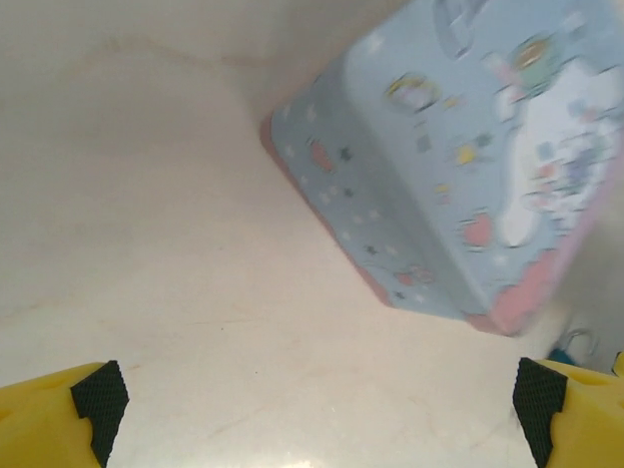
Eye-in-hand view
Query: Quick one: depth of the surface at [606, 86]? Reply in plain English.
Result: In this image, the depth of the surface at [606, 86] is roughly 18.8 cm.
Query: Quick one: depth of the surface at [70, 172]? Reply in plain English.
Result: In this image, the depth of the surface at [70, 172] is roughly 14.8 cm.
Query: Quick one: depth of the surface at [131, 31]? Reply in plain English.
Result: In this image, the depth of the surface at [131, 31] is roughly 16.0 cm.
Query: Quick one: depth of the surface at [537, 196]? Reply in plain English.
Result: In this image, the depth of the surface at [537, 196] is roughly 16.0 cm.
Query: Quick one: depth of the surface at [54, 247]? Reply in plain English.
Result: In this image, the depth of the surface at [54, 247] is roughly 14.4 cm.
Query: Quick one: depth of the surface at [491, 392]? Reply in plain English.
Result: In this image, the depth of the surface at [491, 392] is roughly 25.5 cm.
